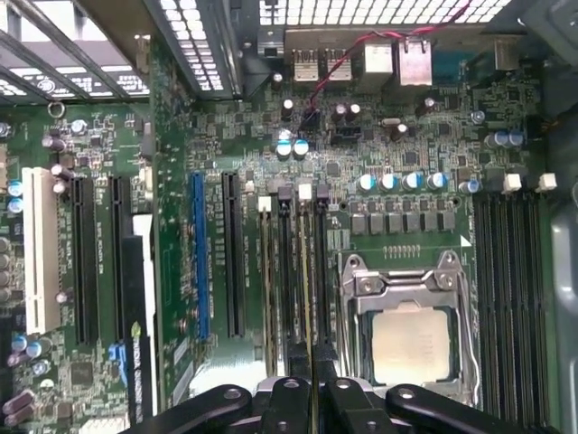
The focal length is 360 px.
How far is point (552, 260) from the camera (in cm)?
21.1
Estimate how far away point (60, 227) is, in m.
0.194
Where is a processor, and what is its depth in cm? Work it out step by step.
Location: (414, 347)
Edges: (372, 343), (449, 343)
Size in pixels = 449 - 372 = 77 px
True size ~ 4.3 cm
Depth = focal length * true size / size in pixels = 360 * 4.3 / 77 = 20.1 cm
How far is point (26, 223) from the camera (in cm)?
18.2
